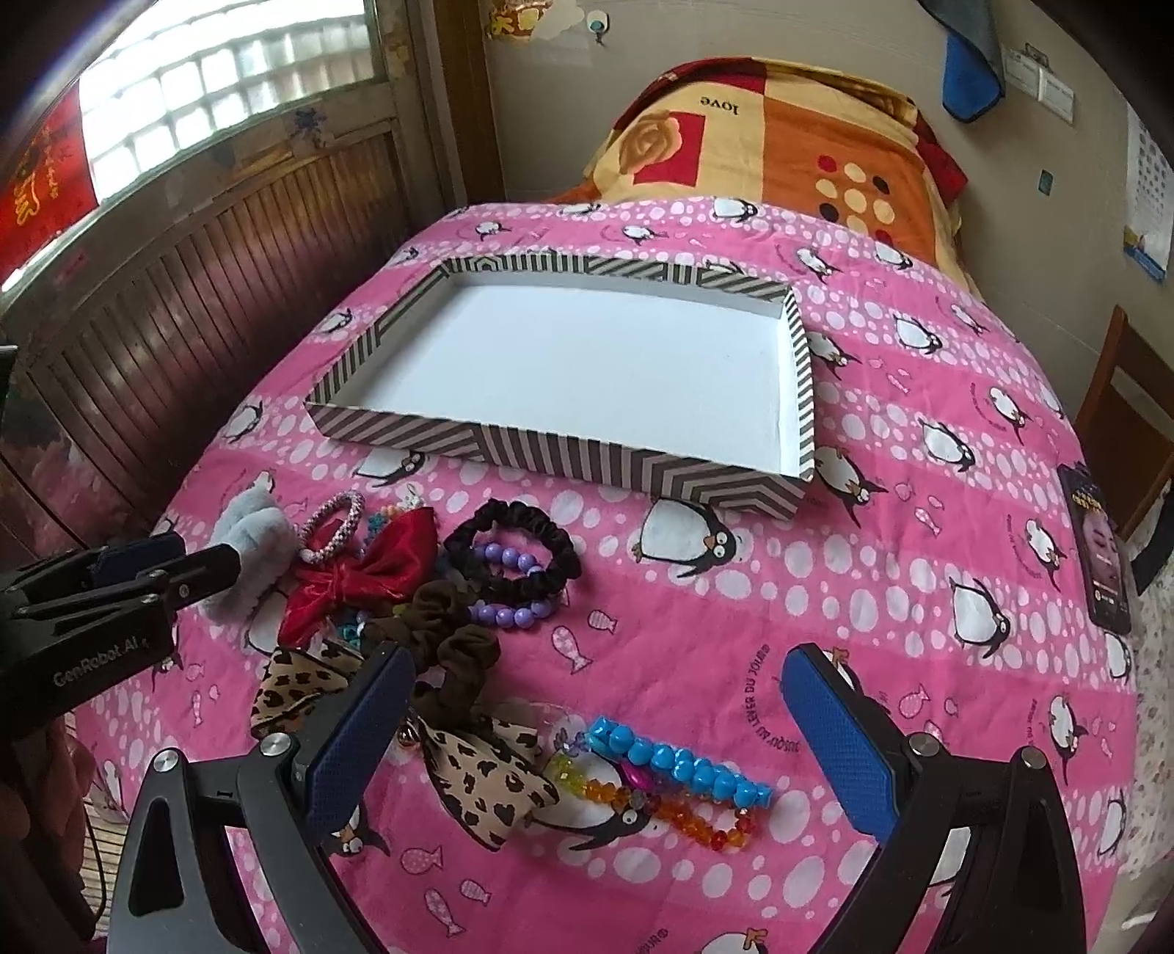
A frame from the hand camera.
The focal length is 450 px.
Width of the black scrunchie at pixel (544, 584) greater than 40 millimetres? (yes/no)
Yes
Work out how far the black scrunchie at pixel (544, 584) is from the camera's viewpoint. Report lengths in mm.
Approx. 203 millimetres
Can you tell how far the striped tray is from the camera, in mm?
Approx. 229 millimetres
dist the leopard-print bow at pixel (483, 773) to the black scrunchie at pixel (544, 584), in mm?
Approx. 88 millimetres
